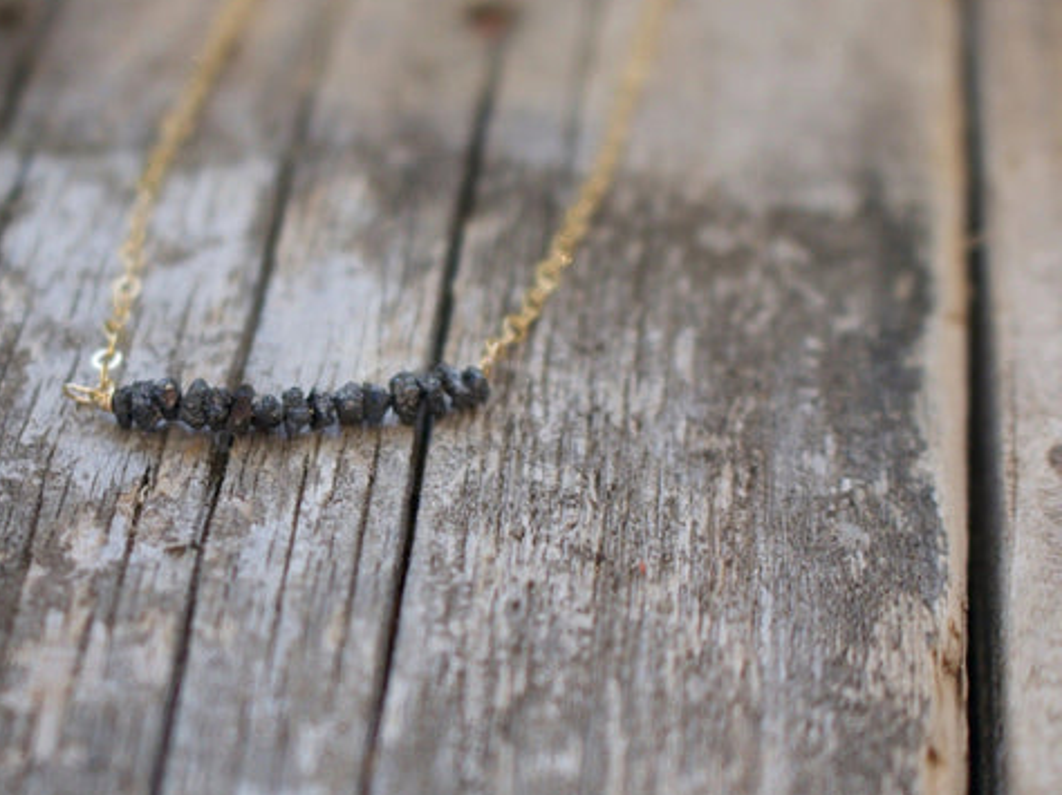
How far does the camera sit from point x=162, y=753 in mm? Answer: 152 mm
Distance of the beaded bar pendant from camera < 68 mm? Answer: no
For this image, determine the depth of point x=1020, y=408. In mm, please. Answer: 172 mm
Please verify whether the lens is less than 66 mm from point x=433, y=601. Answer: no
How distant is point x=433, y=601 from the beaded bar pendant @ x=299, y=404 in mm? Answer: 19 mm
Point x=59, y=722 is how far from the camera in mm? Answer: 153 mm
